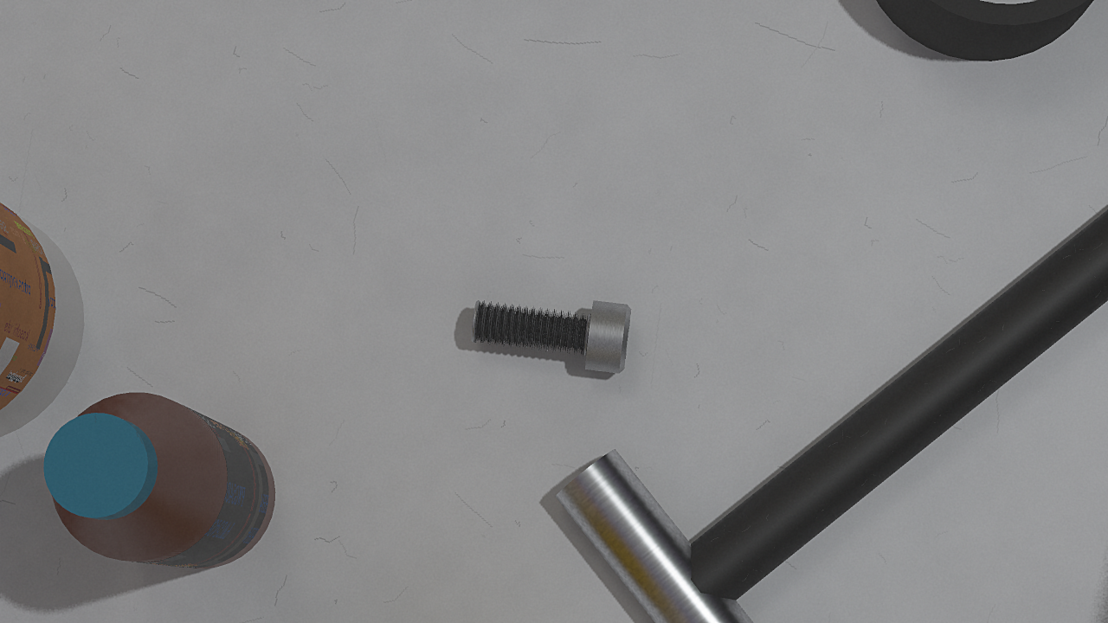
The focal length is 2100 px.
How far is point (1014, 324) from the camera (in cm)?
73.2
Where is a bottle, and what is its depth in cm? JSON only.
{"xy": [158, 484], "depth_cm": 61.9}
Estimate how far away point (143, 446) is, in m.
0.600
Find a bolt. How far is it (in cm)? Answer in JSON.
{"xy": [561, 331], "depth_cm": 74.4}
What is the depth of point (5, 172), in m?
0.776
